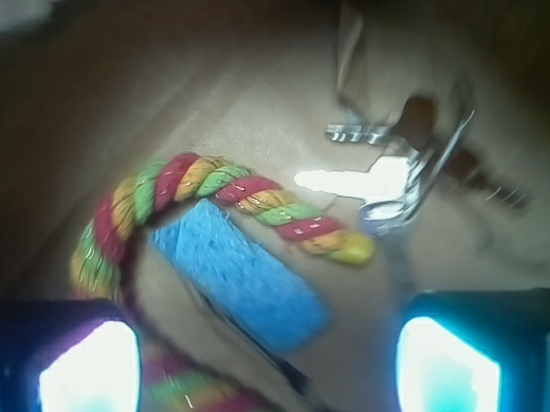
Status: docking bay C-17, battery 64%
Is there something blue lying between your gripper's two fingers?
Yes, there is a blue rectangular object lying there.
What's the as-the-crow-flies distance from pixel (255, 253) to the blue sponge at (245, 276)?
0.009 metres
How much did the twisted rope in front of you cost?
I can't tell what the rope cost from what I see.
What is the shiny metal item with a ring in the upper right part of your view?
It looks like a corkscrew with a metal ring or handle, though it is blurry.
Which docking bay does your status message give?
The status message gives docking bay C-17.
